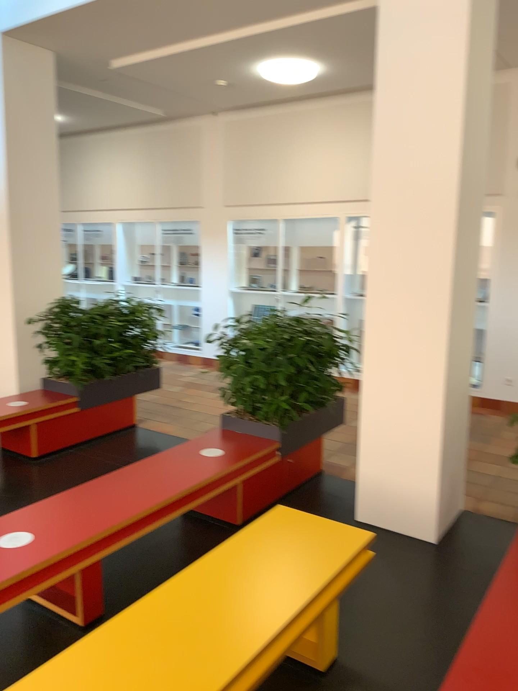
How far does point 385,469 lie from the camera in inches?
138

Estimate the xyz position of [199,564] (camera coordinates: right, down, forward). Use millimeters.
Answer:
(-229, 889, 2258)

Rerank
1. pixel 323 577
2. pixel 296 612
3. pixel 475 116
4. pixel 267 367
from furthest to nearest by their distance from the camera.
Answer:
pixel 267 367, pixel 475 116, pixel 323 577, pixel 296 612

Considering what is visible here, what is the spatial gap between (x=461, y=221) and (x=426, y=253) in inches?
10.1

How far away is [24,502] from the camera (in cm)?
400

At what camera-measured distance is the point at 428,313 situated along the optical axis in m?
3.26

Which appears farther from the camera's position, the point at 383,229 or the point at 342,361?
the point at 342,361

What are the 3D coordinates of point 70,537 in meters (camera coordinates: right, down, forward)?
(-0.81, 0.86, 2.47)

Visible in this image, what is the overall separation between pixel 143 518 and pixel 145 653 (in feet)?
3.45

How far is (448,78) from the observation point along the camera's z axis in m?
3.04

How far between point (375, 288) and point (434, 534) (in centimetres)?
150

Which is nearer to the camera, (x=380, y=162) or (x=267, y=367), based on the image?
(x=380, y=162)

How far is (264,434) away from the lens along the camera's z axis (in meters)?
3.91

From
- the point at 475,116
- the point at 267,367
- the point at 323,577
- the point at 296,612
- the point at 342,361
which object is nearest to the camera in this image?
the point at 296,612

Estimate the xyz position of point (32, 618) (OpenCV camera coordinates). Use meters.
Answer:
(-1.04, 1.29, 2.65)

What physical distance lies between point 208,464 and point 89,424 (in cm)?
198

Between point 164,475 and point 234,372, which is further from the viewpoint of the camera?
point 234,372

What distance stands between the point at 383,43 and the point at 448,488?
2643mm

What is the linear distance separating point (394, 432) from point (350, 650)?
1.32 metres

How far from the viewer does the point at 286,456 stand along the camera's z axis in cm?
390

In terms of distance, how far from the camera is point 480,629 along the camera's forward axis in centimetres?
192

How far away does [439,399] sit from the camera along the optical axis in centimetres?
330

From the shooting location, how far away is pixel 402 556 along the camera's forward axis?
3244mm
